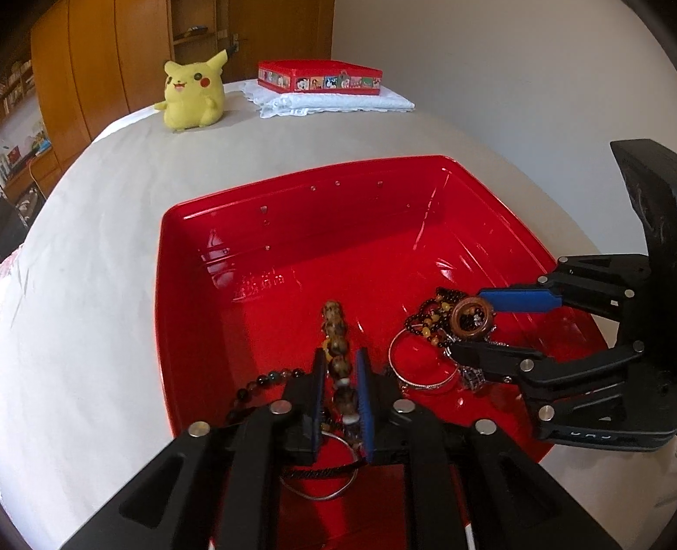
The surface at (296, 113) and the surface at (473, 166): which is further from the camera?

The surface at (296, 113) lies farther out.

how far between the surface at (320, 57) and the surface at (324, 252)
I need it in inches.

103.7 inches or so.

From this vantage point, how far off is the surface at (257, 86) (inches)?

Approximately 21.6 inches.

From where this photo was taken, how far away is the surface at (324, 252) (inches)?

Around 8.8 inches.

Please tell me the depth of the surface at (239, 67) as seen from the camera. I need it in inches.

Estimated at 66.3 inches.

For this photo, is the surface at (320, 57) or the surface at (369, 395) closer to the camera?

The surface at (369, 395) is closer to the camera.

